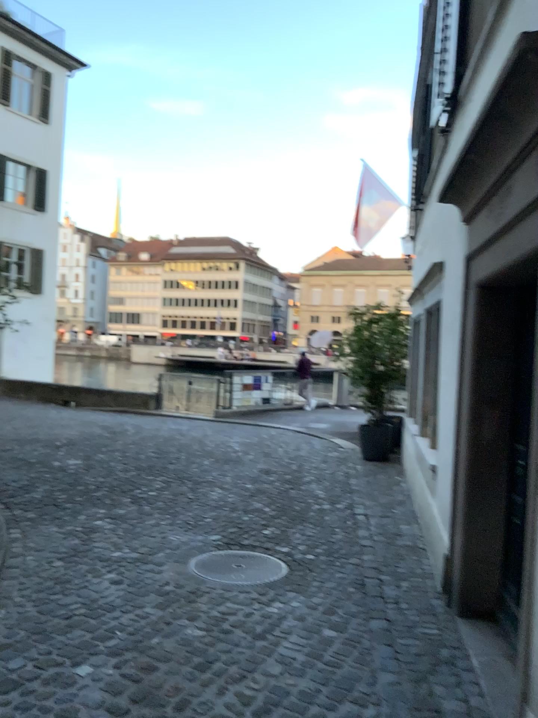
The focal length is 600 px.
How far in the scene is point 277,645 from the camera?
3.09 meters

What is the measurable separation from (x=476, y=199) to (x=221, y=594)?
2.75 meters

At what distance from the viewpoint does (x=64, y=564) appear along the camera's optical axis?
3.99m

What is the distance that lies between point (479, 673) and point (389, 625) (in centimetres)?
60

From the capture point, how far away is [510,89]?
7.36ft

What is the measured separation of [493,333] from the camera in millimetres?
3553

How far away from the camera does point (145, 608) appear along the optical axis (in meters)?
3.41

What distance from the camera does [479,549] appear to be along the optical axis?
3.50 m

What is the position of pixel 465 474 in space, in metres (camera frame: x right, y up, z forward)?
(1.17, -0.73, 3.57)

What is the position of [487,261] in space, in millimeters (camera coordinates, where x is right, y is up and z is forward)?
(1129, 464, 3094)

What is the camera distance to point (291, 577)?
4070mm

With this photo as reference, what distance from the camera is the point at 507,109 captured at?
7.89 ft

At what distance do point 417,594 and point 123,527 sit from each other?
91.4 inches

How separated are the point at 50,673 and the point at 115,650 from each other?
334mm

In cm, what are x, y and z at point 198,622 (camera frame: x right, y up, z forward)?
(-38, -148, 329)

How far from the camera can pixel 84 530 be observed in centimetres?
466
